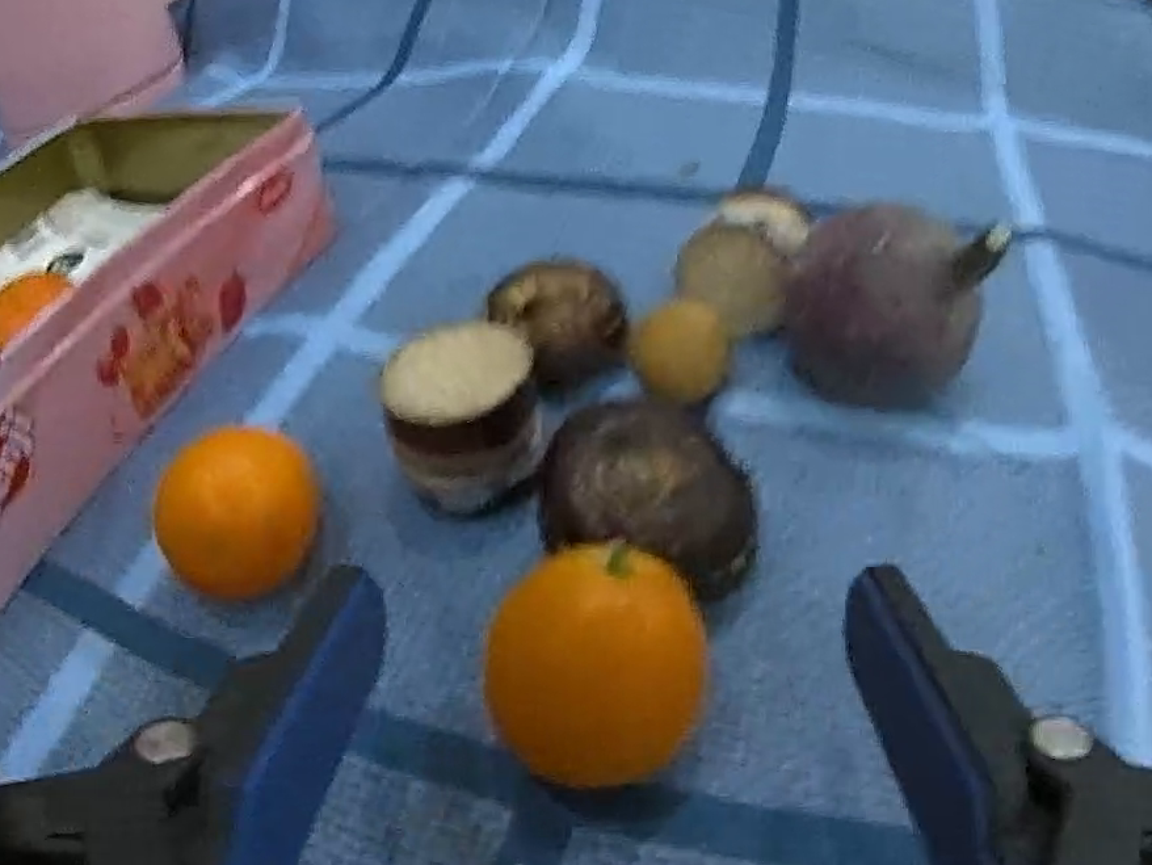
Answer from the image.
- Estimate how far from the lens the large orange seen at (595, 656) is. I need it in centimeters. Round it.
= 11
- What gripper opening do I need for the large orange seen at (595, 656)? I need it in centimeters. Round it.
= 3
